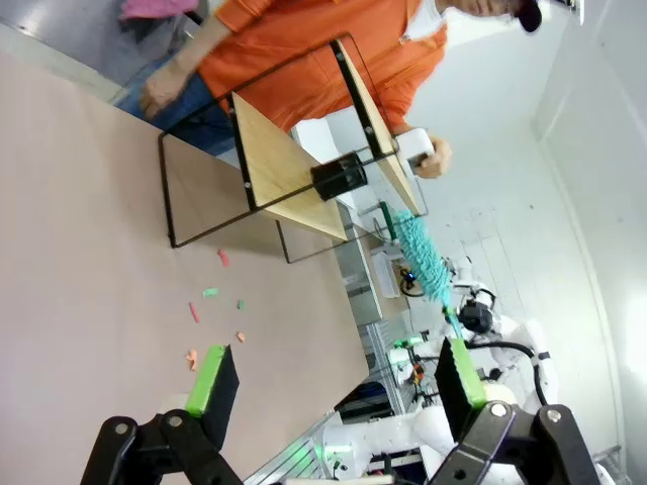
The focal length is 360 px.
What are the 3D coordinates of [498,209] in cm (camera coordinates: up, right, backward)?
(59.2, 194.7, -390.0)

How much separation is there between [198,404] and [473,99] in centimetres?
360.8

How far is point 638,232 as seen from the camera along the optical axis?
2139 mm

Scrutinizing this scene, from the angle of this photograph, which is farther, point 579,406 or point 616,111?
point 579,406

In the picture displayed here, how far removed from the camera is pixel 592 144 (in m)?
2.44

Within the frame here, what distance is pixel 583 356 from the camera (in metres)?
3.38

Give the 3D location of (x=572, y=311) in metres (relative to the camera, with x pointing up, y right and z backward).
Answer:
(-0.577, 2.736, -3.480)

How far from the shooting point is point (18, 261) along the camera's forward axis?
10.81 inches

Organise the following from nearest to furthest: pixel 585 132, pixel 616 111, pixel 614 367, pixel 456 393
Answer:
pixel 456 393 → pixel 616 111 → pixel 585 132 → pixel 614 367

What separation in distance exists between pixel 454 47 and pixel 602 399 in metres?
4.04

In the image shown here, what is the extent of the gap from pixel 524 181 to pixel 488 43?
198.1cm

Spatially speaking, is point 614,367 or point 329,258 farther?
point 614,367

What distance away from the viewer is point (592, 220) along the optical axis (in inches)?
117.83

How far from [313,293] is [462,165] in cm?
372.8

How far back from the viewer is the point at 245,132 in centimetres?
50.5

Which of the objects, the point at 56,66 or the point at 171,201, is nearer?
the point at 171,201

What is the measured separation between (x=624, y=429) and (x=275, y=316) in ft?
15.36

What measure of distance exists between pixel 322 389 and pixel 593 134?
3.02m

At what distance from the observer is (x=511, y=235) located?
3.83 meters

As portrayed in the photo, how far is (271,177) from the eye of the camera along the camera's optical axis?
0.54 metres

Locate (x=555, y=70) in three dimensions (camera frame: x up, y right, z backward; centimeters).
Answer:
(170.3, 200.7, -251.2)

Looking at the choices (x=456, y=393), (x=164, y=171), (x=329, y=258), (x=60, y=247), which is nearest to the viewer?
(x=456, y=393)

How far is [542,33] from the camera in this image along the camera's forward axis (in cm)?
209.1
